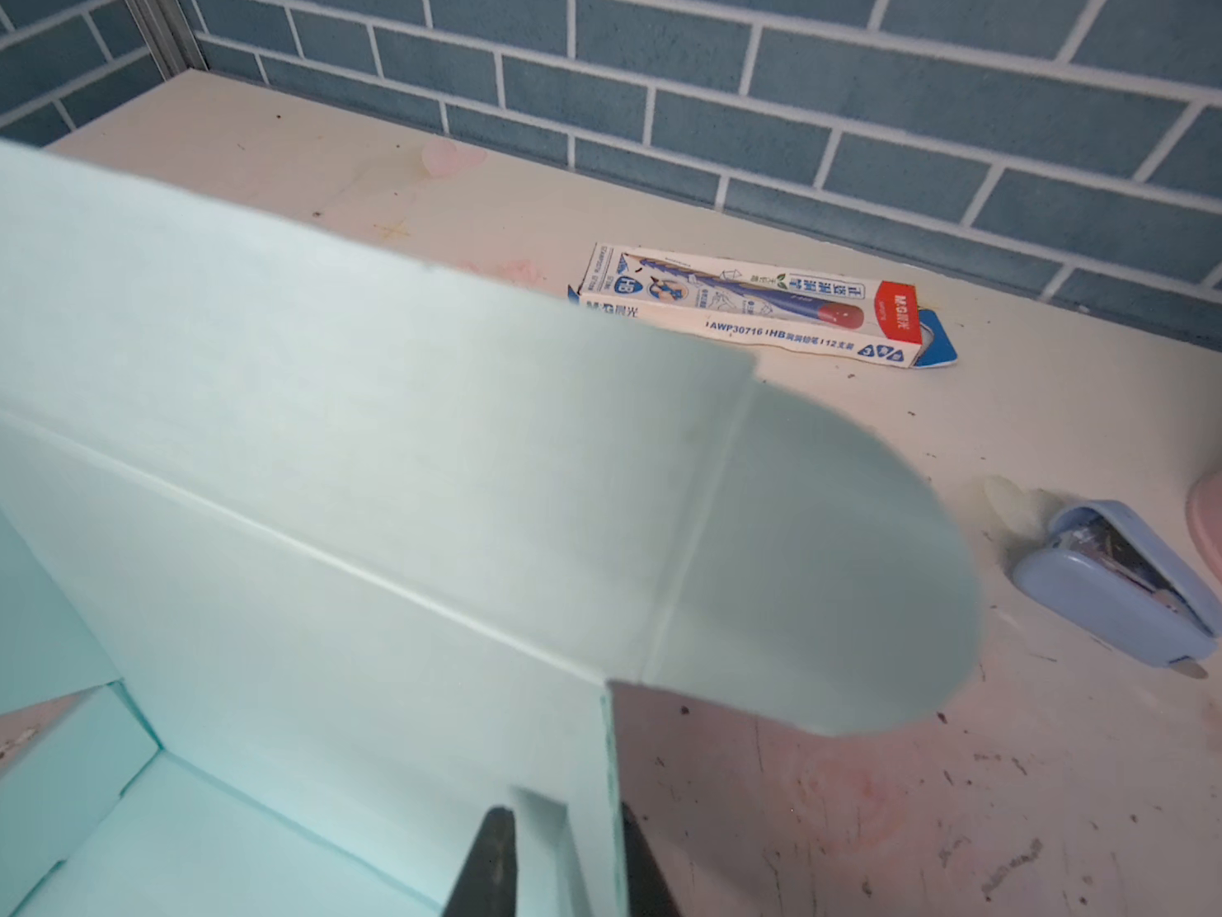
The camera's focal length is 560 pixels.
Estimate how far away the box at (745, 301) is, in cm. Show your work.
True size ≈ 20.2 cm
Opposite edges: (583, 278), (943, 331)
Size in the image = √((943 − 583)² + (331 − 278)²) = 364 px
Distance = focal length × true size ÷ size in the image = 560 × 20.2 ÷ 364 = 31.1 cm
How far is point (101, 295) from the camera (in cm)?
7.0
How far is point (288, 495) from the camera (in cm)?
7.9
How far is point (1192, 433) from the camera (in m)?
0.28
